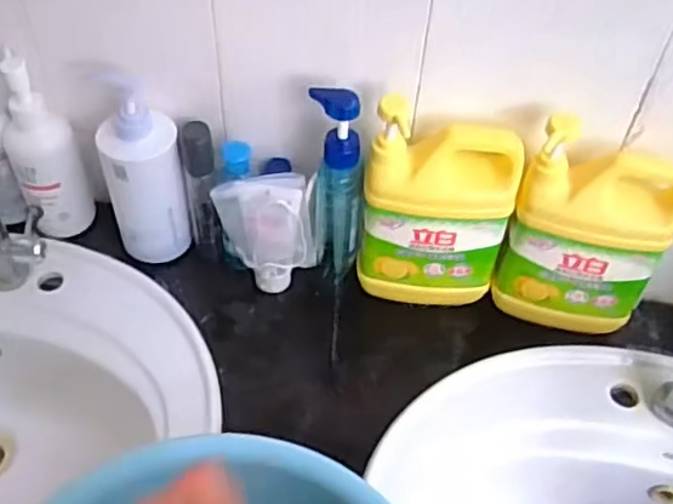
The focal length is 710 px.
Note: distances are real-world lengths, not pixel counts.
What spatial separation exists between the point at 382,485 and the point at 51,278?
0.427 metres

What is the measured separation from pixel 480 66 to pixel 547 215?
0.155 meters

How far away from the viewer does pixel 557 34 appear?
1.999 feet

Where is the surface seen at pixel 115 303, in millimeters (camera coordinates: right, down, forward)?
(-240, 56, 770)

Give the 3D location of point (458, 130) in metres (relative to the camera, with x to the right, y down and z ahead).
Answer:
(0.113, -0.112, 0.655)

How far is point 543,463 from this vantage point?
74.1 centimetres

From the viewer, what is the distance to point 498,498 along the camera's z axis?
2.425ft

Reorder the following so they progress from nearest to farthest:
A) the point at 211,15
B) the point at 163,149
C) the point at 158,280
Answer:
the point at 211,15 → the point at 163,149 → the point at 158,280

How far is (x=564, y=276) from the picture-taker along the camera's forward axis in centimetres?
71.6

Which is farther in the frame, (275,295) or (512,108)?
(275,295)

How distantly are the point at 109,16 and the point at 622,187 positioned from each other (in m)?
0.519

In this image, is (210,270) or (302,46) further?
(210,270)

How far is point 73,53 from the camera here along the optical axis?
0.735 meters

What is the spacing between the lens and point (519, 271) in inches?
28.97

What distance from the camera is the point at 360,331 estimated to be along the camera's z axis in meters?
0.782

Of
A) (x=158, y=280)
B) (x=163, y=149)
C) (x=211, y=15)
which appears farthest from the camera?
(x=158, y=280)

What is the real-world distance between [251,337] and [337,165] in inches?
8.53

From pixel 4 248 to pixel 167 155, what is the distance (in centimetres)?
20.4

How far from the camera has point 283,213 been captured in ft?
2.376

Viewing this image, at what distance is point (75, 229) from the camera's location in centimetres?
82.2

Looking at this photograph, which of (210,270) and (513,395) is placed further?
(210,270)

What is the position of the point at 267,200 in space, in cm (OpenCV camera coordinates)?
(-7.0, -5.2, 71.3)

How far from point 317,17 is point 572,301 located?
15.03 inches
